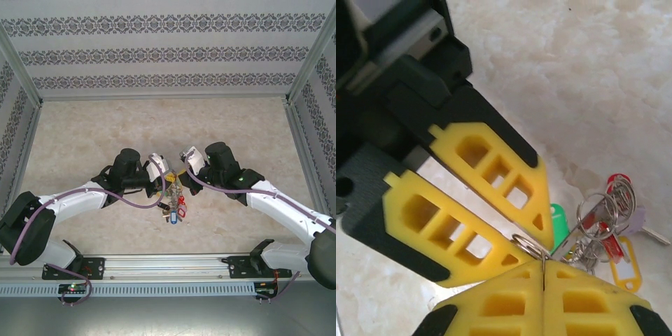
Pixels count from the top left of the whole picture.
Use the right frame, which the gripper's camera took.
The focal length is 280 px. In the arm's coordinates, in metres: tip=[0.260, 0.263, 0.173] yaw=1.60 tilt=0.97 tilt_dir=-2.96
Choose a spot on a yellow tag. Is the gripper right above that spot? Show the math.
Yellow tag: pixel (625, 269)
Where the gripper would land: (586, 303)
Offset right in the image ≈ 0.036 m
Offset up in the image ≈ 0.025 m
Image right, in the arm's axes = (cos(yaw), sin(yaw)) = (cos(1.60), sin(1.60)) = (-0.029, 1.000)
Image up, in the arm's axes = (-sin(yaw), cos(yaw)) = (-1.000, -0.029)
Move = offset right × image right + offset up × image up = 0.036 × (-0.029, 1.000) + 0.025 × (-1.000, -0.029) = (-0.026, 0.035) m
Target = tip + move = (0.260, 0.263) + (-0.026, 0.035) = (0.234, 0.298) m
Length of the move = √((-0.026)² + 0.035²) = 0.044 m
Lined up (within 0.02 m)? 0.044 ≥ 0.02, so no
